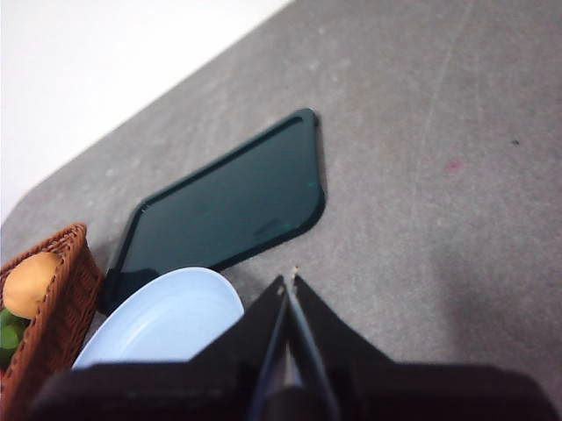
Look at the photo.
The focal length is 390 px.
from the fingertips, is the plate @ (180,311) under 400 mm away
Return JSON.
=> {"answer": true}
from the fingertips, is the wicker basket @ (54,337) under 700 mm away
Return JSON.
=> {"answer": true}
